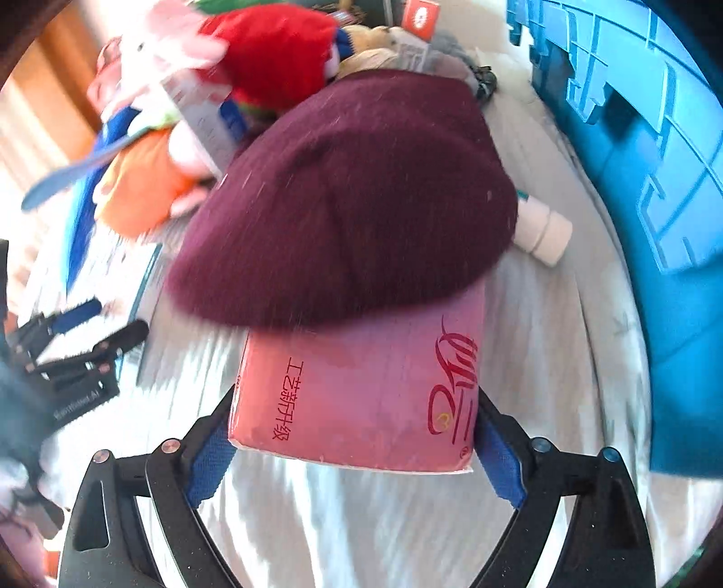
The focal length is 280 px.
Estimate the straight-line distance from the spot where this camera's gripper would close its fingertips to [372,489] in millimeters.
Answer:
53

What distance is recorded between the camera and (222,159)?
159 millimetres

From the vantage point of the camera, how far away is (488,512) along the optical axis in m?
0.100

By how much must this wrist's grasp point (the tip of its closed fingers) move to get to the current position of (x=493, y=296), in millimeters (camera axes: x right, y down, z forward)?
(75, -43, 12)

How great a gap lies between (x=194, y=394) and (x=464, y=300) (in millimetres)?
160

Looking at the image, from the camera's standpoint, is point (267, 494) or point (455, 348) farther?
point (267, 494)

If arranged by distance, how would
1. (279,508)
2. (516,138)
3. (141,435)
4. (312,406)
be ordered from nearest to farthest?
(312,406)
(279,508)
(141,435)
(516,138)

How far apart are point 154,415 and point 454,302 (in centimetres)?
19.5

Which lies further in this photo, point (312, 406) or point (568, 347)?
point (568, 347)

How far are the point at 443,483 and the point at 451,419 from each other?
0.192 feet

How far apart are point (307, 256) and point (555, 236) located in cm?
14.2

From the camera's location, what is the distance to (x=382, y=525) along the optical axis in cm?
10.6

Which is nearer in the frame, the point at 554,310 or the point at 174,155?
the point at 554,310

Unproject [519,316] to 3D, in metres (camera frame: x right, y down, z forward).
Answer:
(0.089, 0.004, 0.134)

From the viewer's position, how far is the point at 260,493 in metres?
0.120

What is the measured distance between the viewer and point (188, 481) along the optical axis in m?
0.055

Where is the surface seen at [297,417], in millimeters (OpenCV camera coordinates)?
(-18, 32, 78)

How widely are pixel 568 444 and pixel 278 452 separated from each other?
14.2 cm

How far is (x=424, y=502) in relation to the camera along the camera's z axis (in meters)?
0.108

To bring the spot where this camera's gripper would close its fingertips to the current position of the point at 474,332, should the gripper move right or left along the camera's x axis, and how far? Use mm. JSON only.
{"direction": "right", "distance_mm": 39}

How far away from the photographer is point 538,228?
134 mm

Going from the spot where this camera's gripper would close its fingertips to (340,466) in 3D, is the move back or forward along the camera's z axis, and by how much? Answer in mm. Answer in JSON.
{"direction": "back", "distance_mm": 54}

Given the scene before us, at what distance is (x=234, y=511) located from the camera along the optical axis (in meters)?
0.116

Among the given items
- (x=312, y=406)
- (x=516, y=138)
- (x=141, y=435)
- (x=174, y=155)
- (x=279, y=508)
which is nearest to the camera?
(x=312, y=406)

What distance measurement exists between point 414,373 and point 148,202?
0.823ft

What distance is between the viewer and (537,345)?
126 mm

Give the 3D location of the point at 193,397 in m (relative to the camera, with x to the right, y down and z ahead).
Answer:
(-0.102, 0.055, 0.146)
